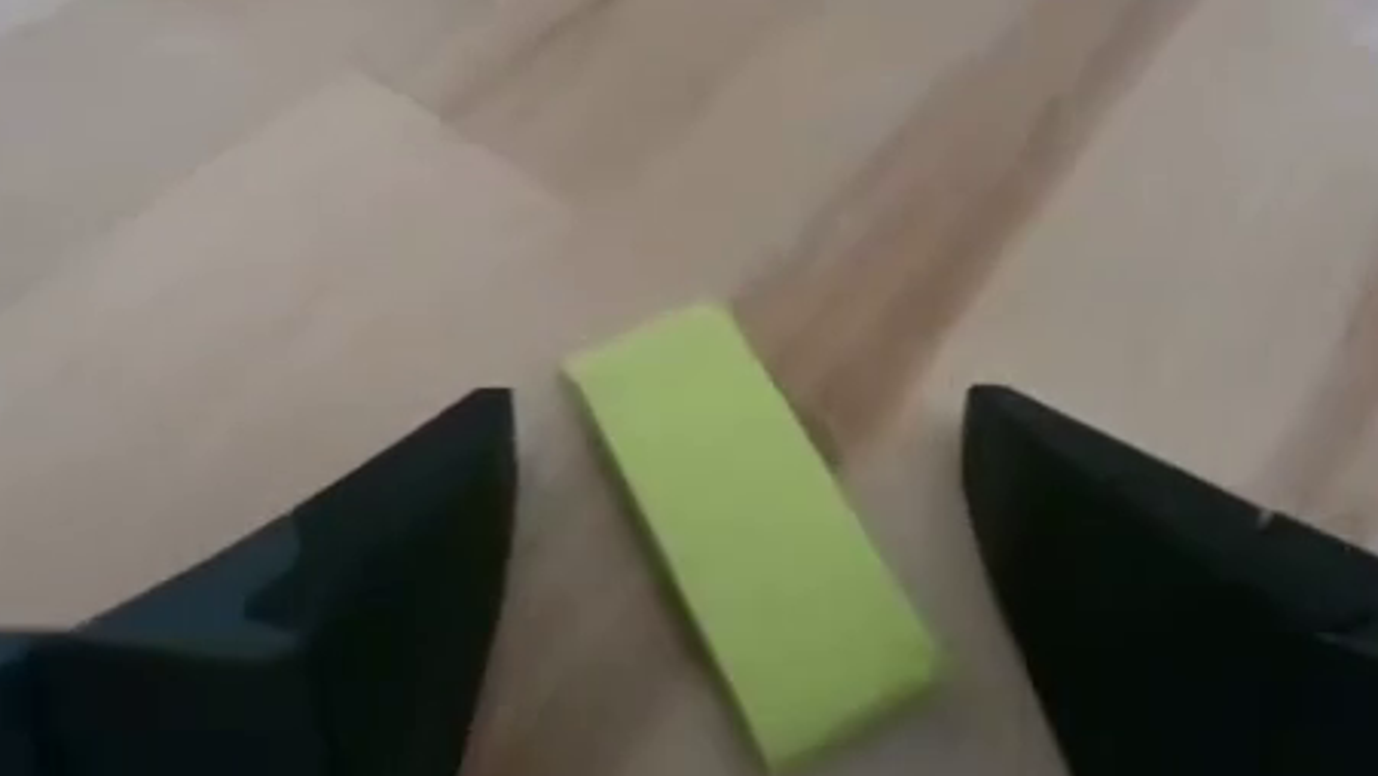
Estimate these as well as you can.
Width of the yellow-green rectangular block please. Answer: approx. 0.019 meters
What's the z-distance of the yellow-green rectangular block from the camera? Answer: approx. 0.091 meters
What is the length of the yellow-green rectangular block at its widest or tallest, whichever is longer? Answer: approx. 0.044 meters
